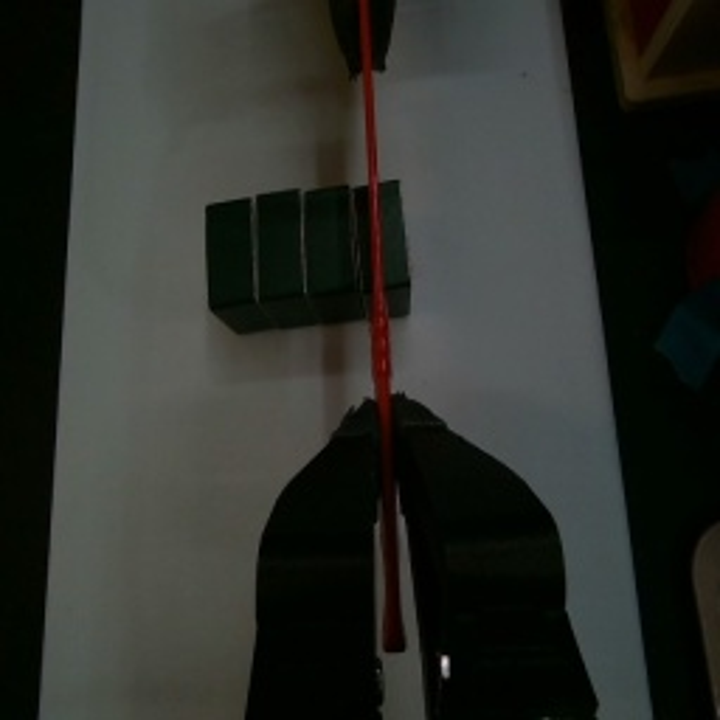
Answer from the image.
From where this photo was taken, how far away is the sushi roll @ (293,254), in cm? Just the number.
18.6
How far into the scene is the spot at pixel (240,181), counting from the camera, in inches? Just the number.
9.2
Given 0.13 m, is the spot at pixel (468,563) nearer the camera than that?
Yes.
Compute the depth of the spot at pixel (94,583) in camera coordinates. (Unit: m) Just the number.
0.208
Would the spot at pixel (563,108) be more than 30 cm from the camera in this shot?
No.
